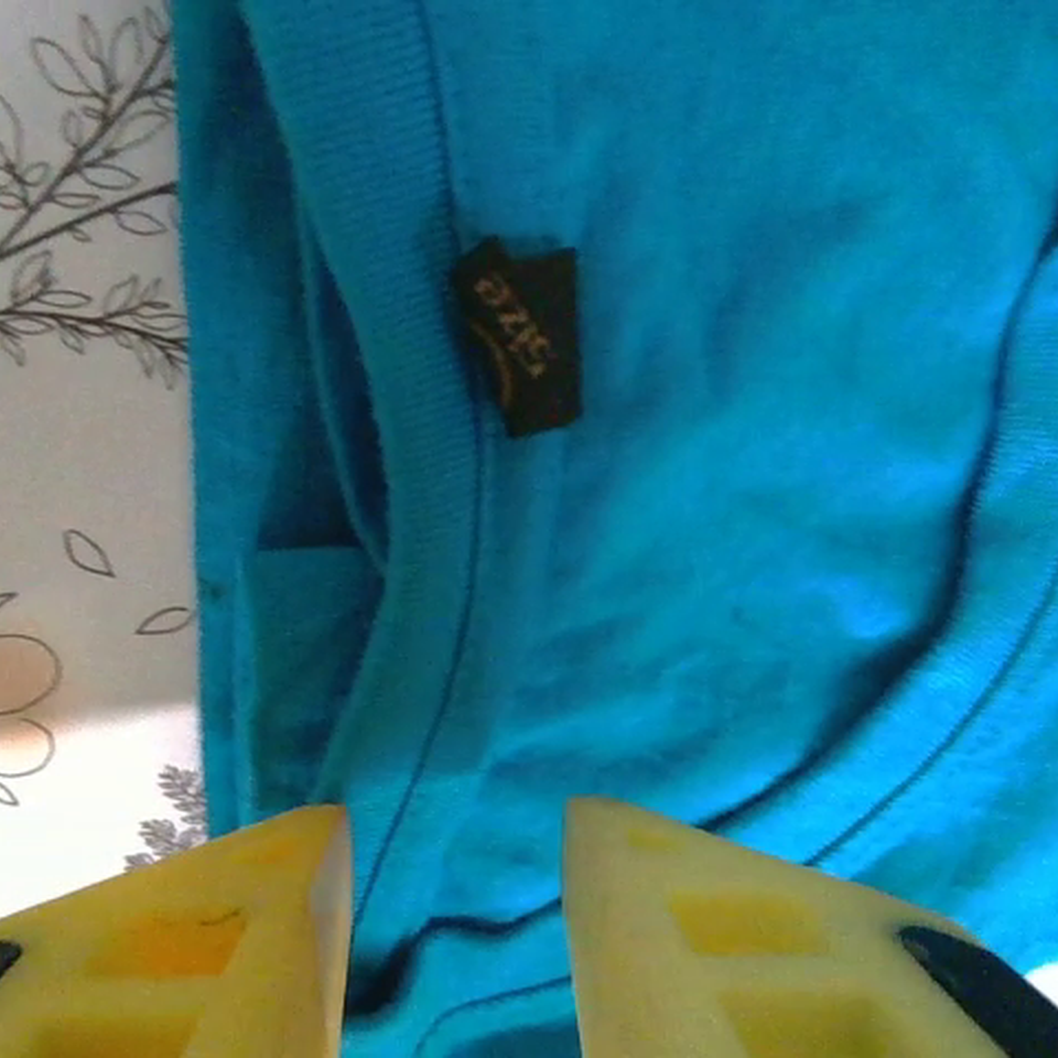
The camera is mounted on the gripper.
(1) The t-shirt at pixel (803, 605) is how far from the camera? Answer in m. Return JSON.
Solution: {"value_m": 0.126}
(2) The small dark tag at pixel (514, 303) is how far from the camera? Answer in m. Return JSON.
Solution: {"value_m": 0.091}
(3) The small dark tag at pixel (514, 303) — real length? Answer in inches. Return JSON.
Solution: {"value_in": 0.7}
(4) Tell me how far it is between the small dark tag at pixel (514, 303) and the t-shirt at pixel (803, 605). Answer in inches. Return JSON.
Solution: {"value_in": 2.7}
